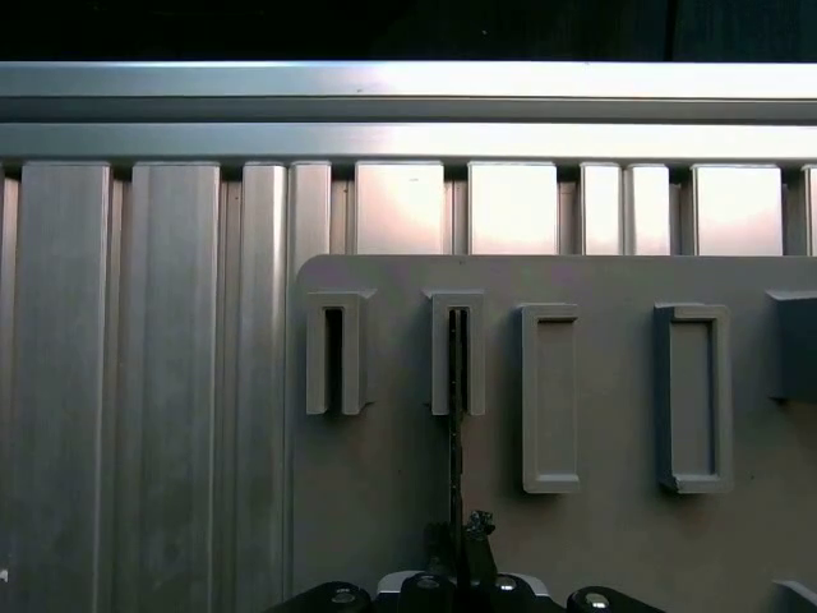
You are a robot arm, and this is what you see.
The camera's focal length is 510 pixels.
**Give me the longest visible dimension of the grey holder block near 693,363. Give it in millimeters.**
59 mm

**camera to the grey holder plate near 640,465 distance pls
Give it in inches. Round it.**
7 in

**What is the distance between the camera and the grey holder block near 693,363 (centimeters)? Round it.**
16 cm

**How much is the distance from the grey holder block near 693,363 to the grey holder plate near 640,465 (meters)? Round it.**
0.04 m

